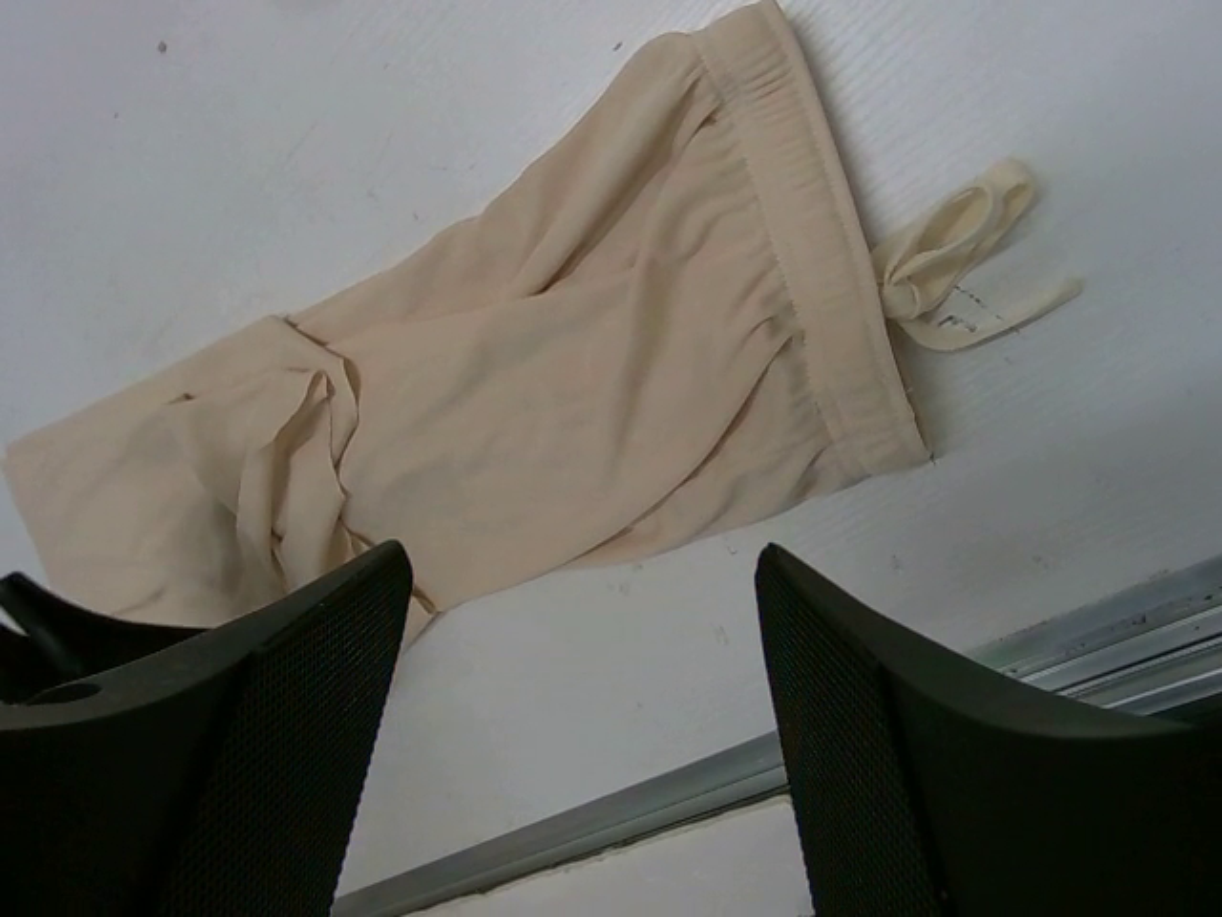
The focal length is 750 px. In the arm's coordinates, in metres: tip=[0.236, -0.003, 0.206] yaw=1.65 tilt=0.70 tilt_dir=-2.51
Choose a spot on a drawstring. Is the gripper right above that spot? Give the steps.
Drawstring: pixel (930, 253)
Where the gripper would land: (774, 391)
Offset right in the image ≈ 0.053 m
Offset up in the image ≈ 0.055 m
Image right, in the arm's axes = (cos(yaw), sin(yaw)) = (cos(1.65), sin(1.65)) = (-0.079, 0.997)
Image up, in the arm's axes = (-sin(yaw), cos(yaw)) = (-0.997, -0.079)
Move = offset right × image right + offset up × image up = 0.053 × (-0.079, 0.997) + 0.055 × (-0.997, -0.079) = (-0.059, 0.048) m
Target = tip + move = (0.236, -0.003) + (-0.059, 0.048) = (0.177, 0.045) m
Length of the move = √((-0.059)² + 0.048²) = 0.076 m
Lined up (within 0.02 m)? 0.076 ≥ 0.02, so no
